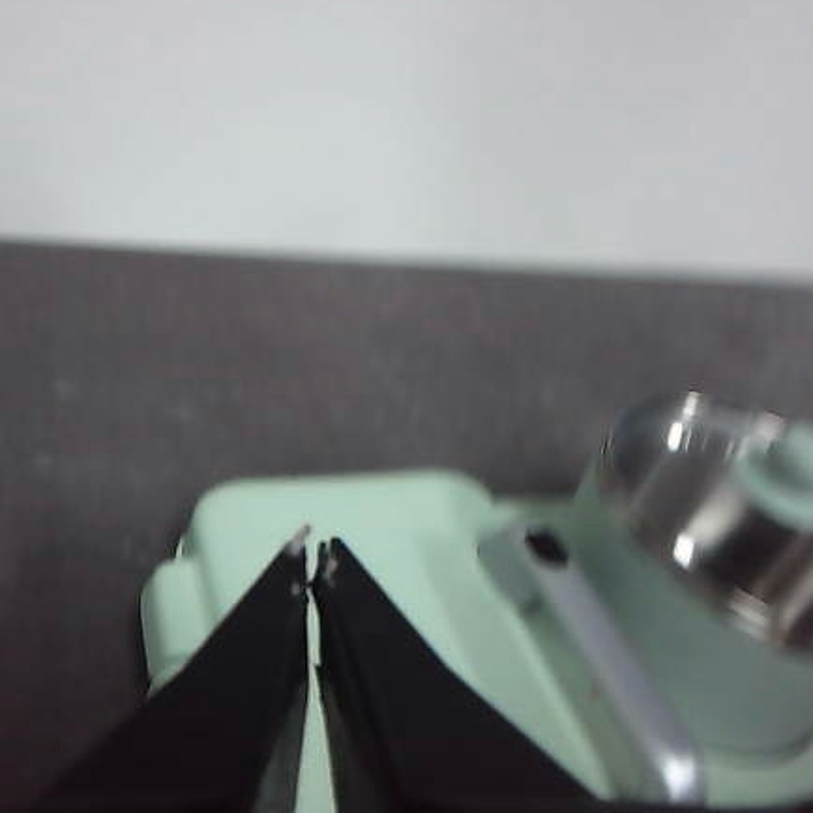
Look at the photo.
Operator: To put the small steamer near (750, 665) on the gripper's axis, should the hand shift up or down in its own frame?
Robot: Down.
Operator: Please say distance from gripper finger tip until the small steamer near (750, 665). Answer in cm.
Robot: 31.1 centimeters.
